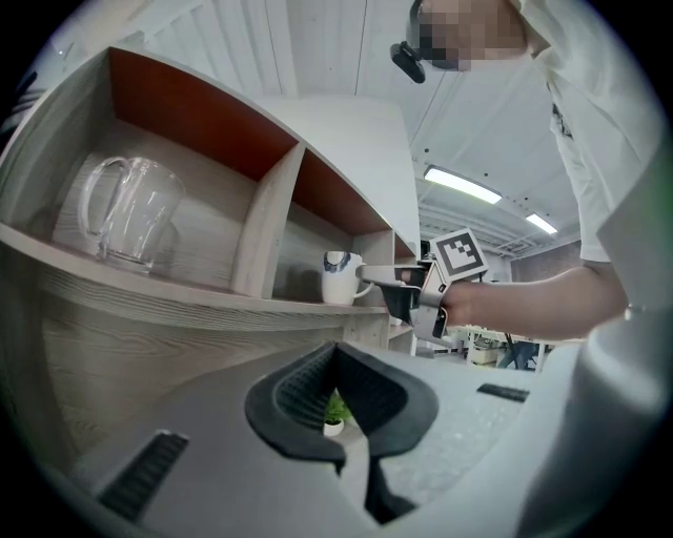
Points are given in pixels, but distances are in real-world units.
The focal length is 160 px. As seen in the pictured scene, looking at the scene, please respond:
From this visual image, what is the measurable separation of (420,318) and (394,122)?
152.0 cm

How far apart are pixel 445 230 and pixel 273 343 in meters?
4.471

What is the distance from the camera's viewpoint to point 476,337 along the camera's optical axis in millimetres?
2019

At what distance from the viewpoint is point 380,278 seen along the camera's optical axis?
0.803 ft

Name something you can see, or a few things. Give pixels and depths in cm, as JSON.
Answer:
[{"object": "cup", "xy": [337, 276], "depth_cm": 27.2}]

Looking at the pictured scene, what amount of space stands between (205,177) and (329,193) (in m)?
0.225

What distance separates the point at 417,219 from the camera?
780 mm

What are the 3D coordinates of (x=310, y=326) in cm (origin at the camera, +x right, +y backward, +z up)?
(-5.5, -32.9, -13.2)

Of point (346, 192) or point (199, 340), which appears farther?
point (346, 192)

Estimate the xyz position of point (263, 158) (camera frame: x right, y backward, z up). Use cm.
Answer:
(-11.4, -20.8, 17.0)

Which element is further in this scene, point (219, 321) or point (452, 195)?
point (452, 195)

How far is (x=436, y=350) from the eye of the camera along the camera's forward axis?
3141 mm

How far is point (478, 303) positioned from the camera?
6.03 inches

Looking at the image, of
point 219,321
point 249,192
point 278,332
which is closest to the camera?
point 219,321

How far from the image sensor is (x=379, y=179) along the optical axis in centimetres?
82.8

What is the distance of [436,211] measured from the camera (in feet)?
8.690

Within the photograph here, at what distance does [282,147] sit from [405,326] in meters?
0.597

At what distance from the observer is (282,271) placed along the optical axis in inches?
12.17
